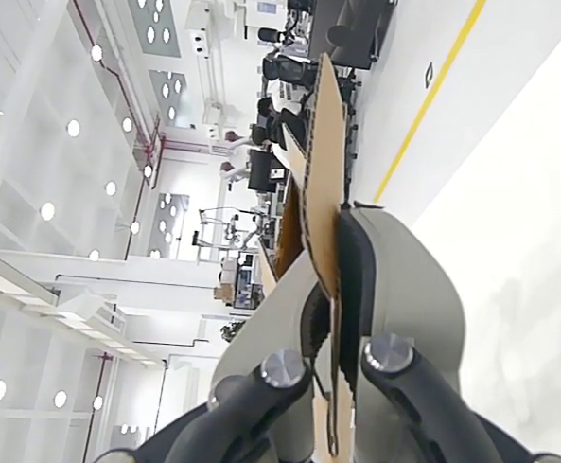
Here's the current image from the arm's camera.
Looking through the camera, point (45,276) is about 4.83 m away.
When point (43,324) and point (384,32) are compared by camera distance, the farther is point (43,324).
Of point (427,191) and point (227,61), the shallower in depth is point (427,191).
The distance from the camera to point (54,276) is 4.84 m.
The camera sees point (249,443) at a depth of 0.08 m.
